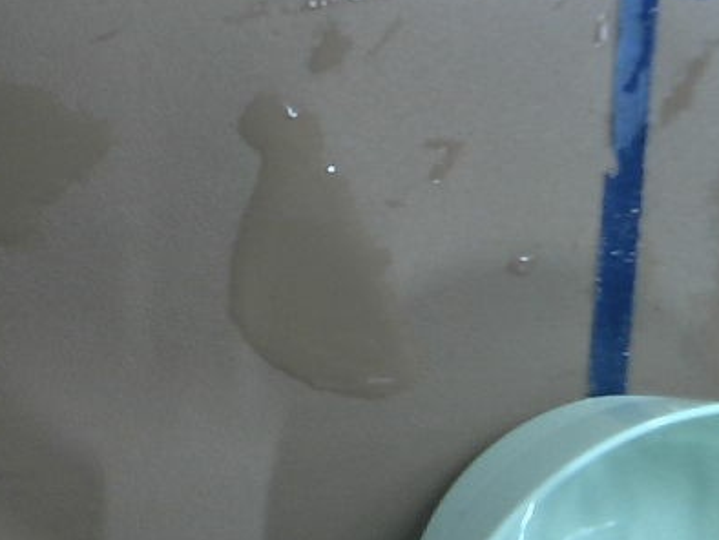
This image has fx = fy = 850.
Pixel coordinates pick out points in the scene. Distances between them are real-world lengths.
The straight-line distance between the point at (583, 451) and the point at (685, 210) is 0.074 m.
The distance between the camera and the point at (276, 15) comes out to 0.170 m.
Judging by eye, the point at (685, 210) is 0.198 m from the camera.
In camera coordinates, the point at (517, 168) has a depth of 0.187 m.
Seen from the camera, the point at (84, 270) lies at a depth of 0.168 m.
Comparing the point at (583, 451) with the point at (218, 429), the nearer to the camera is the point at (583, 451).
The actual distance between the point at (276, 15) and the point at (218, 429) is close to 0.087 m.
